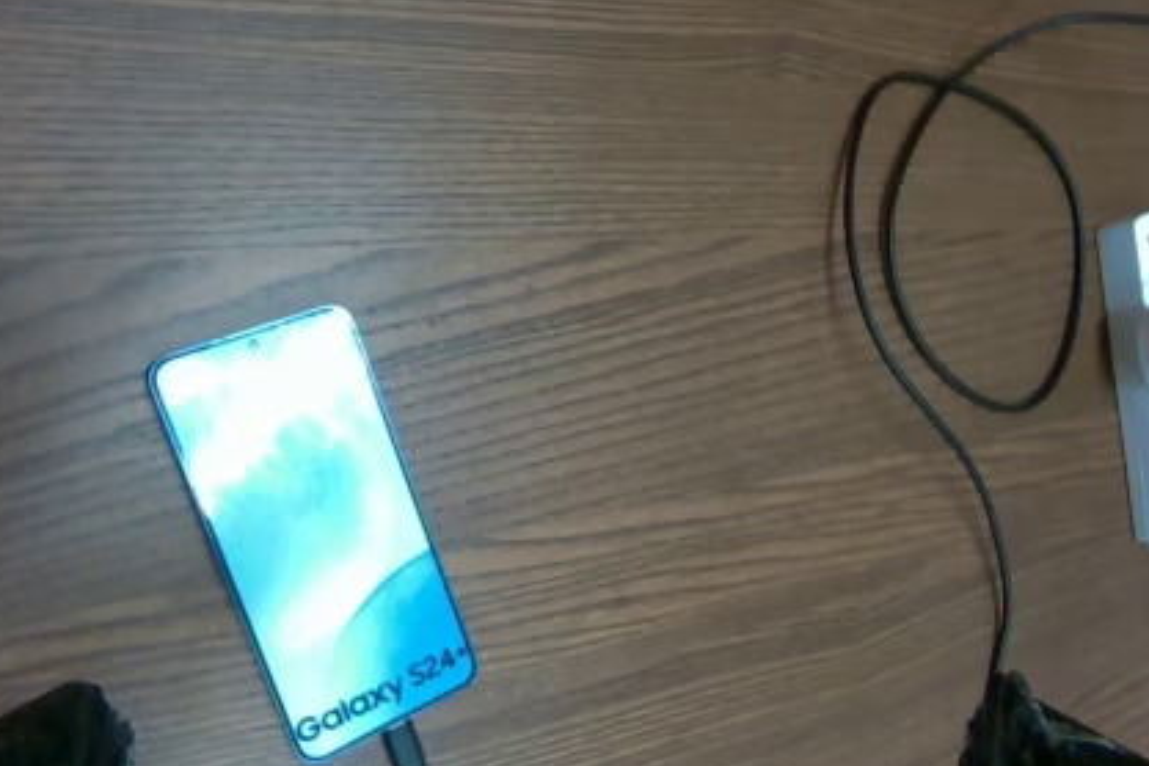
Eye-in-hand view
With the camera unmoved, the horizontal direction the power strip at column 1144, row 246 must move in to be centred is left.
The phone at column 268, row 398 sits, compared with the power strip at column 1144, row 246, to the left in the photo.
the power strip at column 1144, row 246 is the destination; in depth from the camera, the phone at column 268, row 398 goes farther
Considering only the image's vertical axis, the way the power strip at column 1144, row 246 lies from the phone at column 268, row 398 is up.
